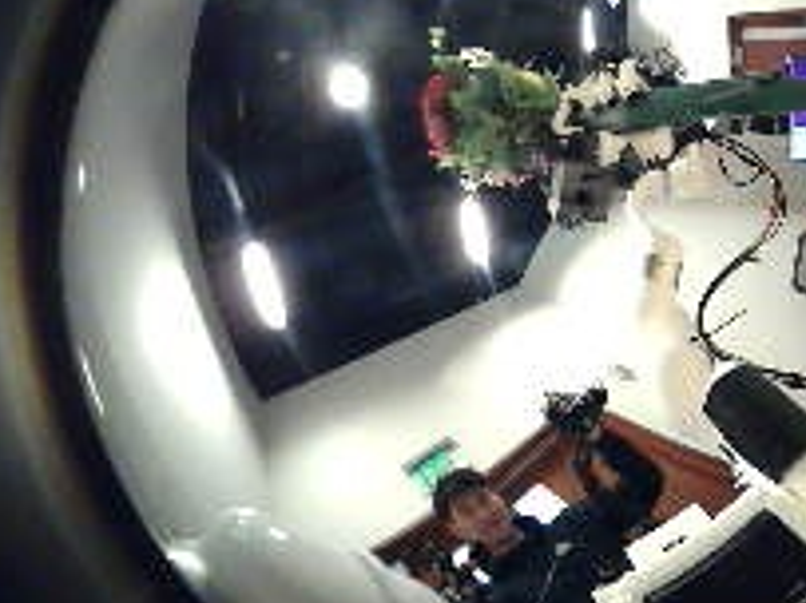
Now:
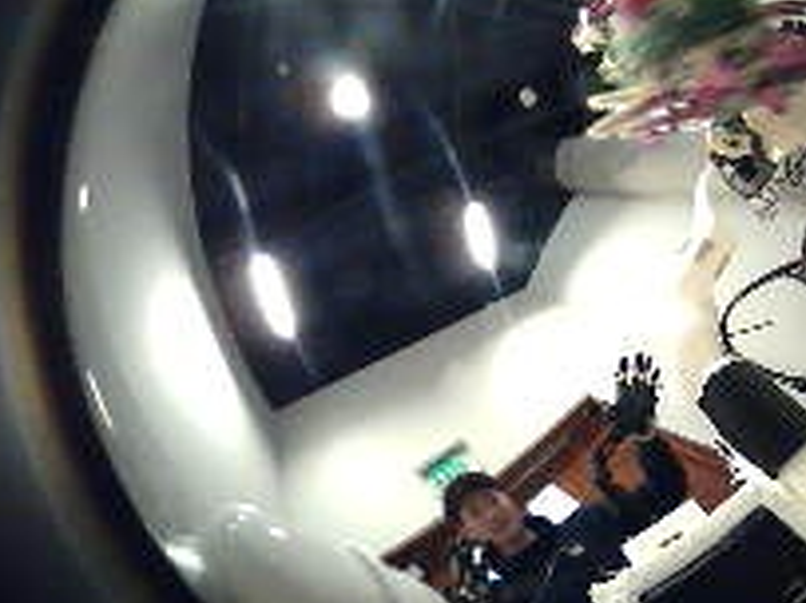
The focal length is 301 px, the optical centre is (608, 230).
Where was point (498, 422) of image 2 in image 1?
[490, 420]
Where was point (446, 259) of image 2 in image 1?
[442, 257]
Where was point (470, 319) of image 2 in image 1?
[462, 316]
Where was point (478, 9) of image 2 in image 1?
[481, 8]
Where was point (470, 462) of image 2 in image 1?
[457, 458]
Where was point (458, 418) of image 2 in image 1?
[449, 415]
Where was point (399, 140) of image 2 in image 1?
[398, 136]
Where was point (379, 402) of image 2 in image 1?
[370, 398]
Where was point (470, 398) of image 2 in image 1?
[462, 397]
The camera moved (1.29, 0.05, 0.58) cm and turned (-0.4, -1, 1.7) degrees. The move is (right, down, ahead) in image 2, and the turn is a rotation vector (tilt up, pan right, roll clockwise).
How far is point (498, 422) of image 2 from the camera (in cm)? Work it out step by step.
Same point in image 1: (490, 420)
Lens distortion: too large to triangulate
Depth ≈ 206.5 cm
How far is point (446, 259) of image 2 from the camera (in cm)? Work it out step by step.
Same point in image 1: (442, 257)
Lens distortion: too large to triangulate
Depth ≈ 309.0 cm
